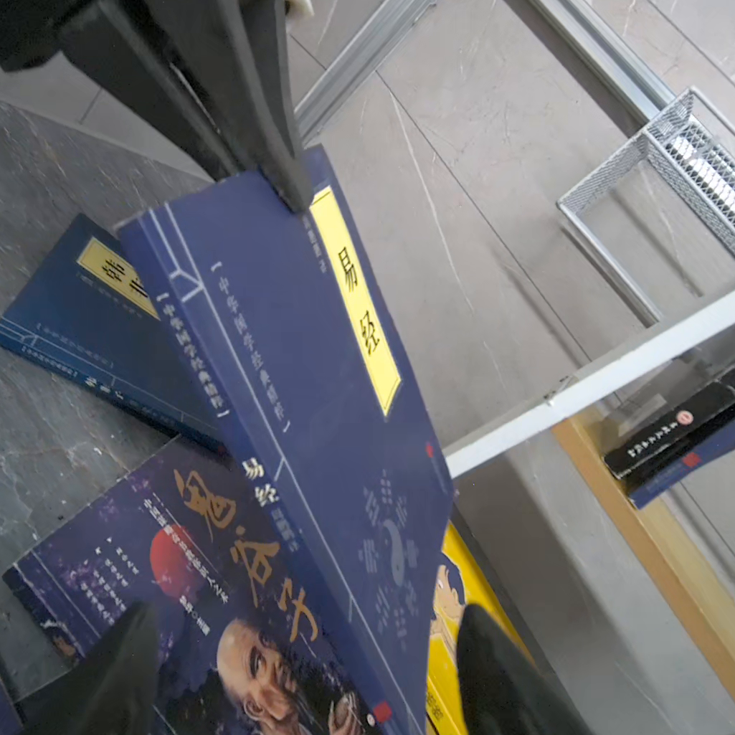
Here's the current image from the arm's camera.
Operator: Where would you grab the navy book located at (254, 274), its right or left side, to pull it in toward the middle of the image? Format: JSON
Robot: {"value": "right"}
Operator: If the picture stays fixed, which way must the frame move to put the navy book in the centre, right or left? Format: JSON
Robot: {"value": "left"}
